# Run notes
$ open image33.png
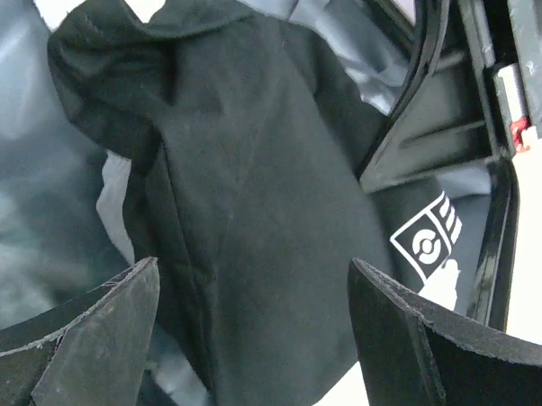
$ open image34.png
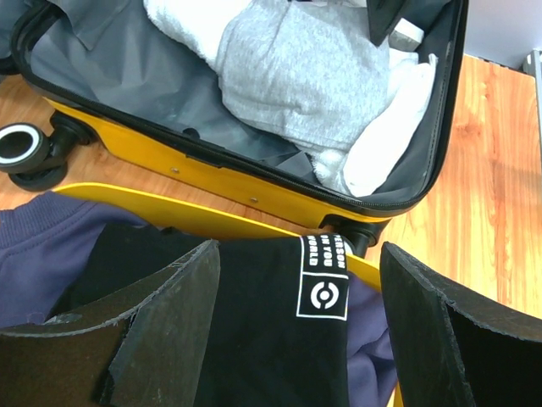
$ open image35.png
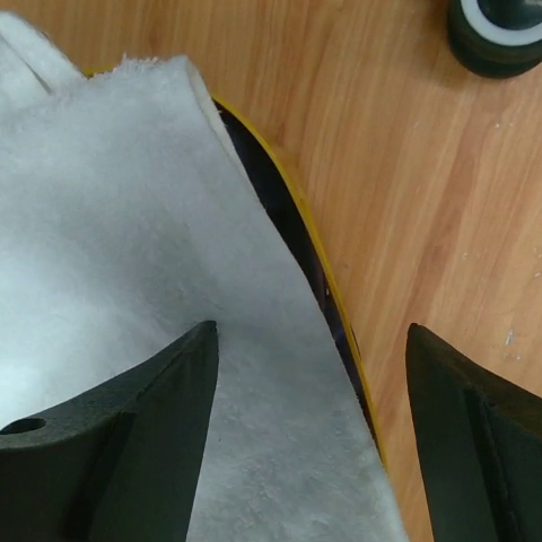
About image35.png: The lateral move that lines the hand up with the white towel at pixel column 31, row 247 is 7.8 centimetres to the left.
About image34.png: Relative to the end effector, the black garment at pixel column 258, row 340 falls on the left.
